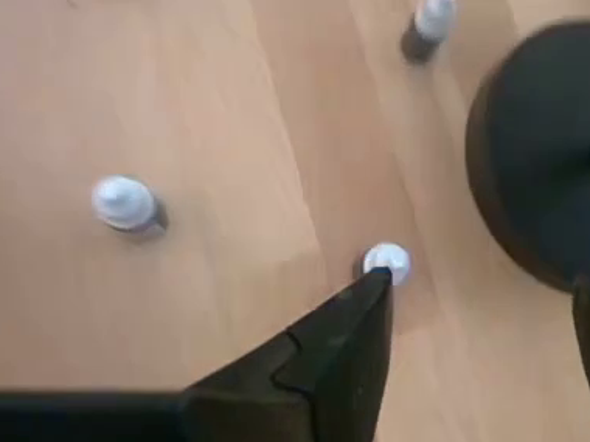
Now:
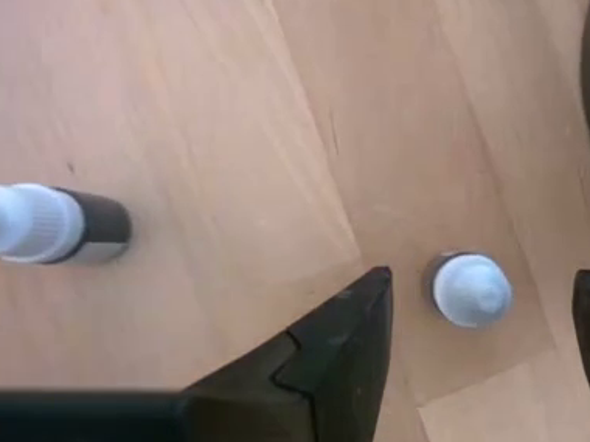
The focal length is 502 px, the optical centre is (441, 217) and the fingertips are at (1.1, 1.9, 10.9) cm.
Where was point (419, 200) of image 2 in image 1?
[360, 211]
